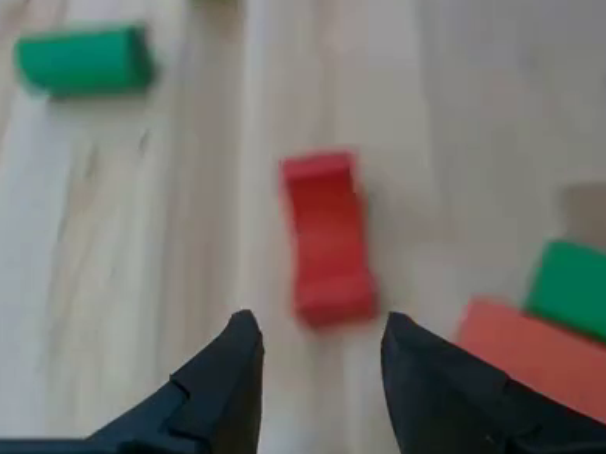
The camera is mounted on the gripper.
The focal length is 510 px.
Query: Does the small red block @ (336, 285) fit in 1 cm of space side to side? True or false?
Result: False.
